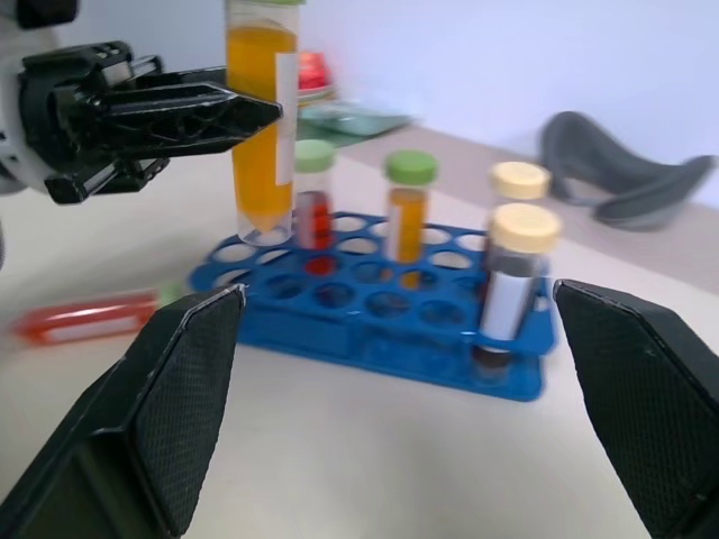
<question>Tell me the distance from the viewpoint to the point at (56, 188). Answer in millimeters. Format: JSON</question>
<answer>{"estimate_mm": 192}</answer>
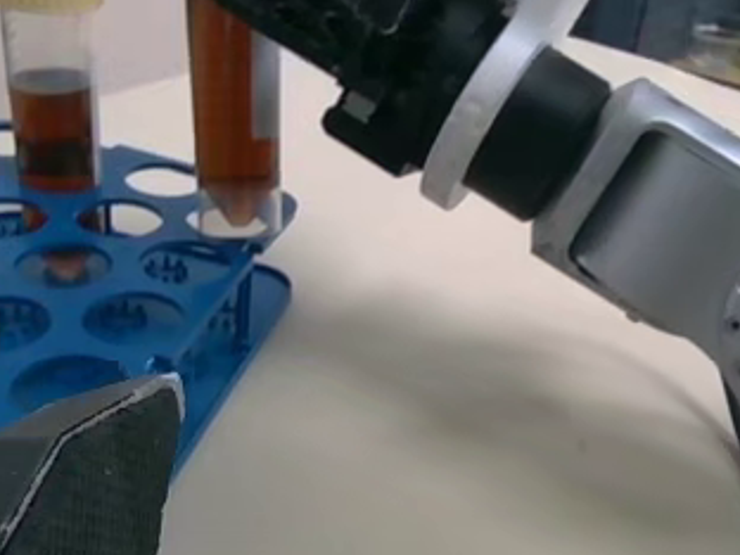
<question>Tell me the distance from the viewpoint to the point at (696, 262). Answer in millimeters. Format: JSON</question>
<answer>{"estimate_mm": 250}</answer>
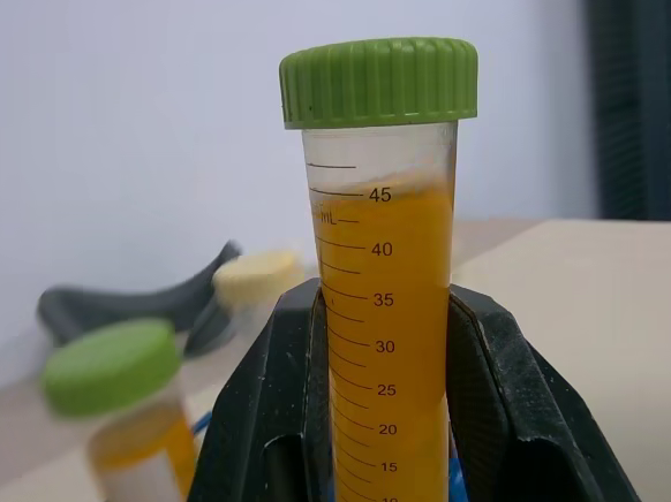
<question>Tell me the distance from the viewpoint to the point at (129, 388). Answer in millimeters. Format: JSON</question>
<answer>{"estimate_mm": 122}</answer>
